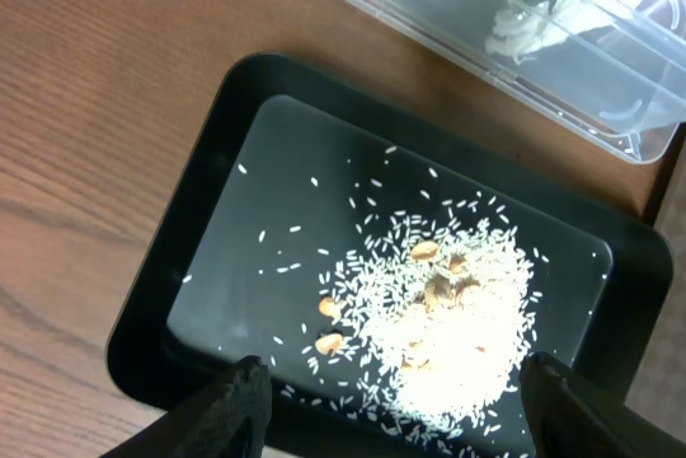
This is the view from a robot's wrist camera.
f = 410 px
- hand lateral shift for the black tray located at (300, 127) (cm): left: 5.4
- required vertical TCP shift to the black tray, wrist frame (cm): up: 1.9
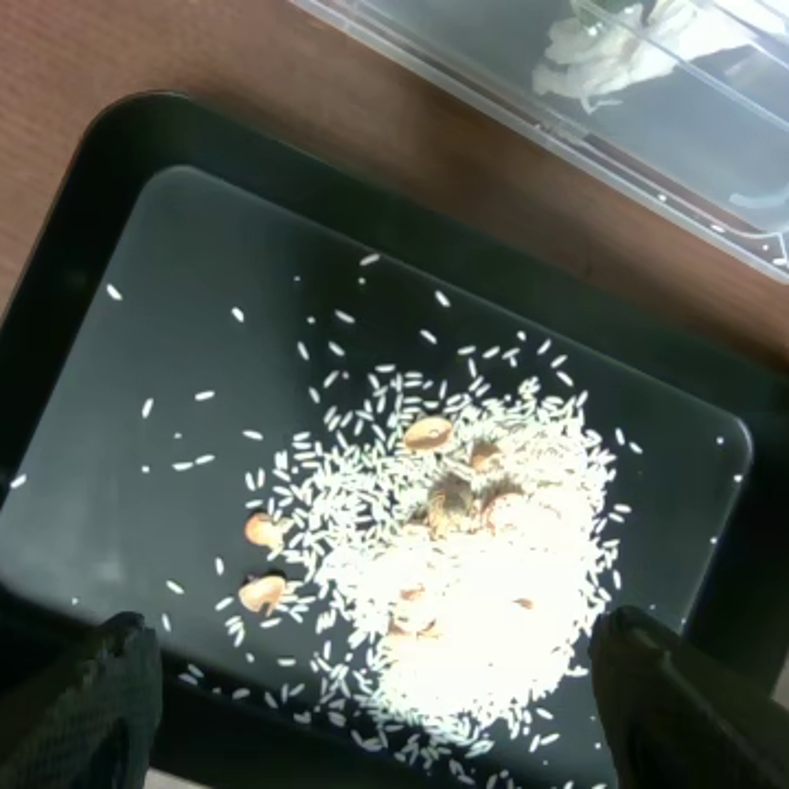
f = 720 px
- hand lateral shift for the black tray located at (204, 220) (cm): left: 5.6
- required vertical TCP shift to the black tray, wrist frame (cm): up: 1.9
